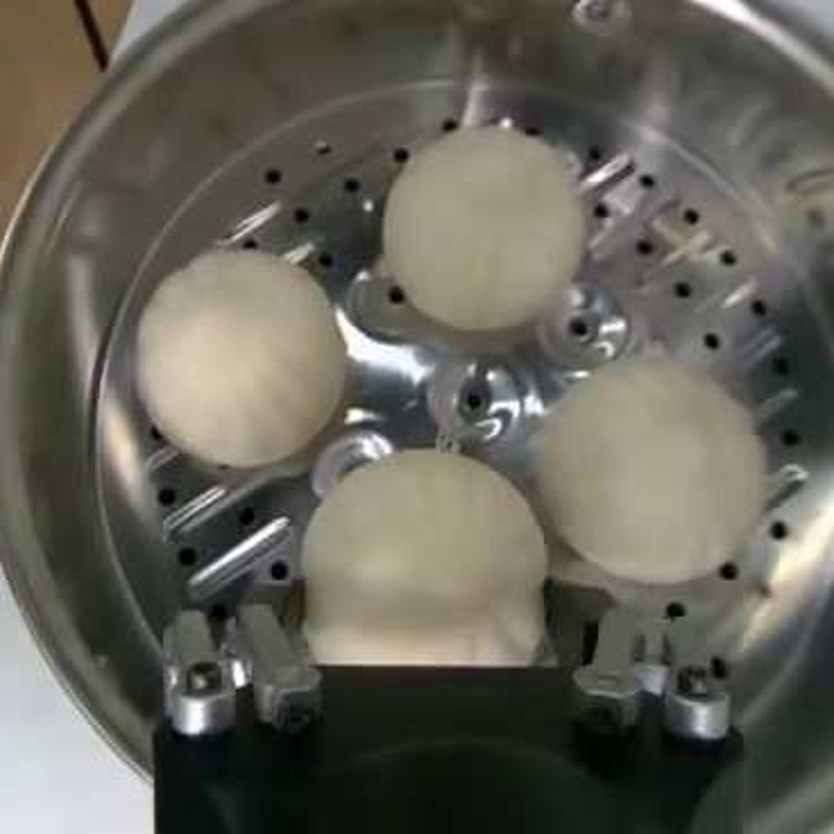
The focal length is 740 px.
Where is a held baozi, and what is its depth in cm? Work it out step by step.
Pixel: (424, 547)
Endpoints: (302, 557), (547, 557)
Size in the image = 547 - 302 = 245 px
Real size ≈ 7.9 cm
Distance = focal length × real size / size in the image = 740 × 7.9 / 245 = 23.9 cm
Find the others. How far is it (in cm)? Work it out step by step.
Pixel: (241, 356)
Endpoints: (242, 250), (242, 467)
Size in the image = 467 - 250 = 217 px
Real size ≈ 7.5 cm
Distance = focal length × real size / size in the image = 740 × 7.5 / 217 = 25.6 cm
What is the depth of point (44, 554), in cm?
20.2
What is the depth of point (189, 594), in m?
0.26
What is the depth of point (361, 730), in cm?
14.3
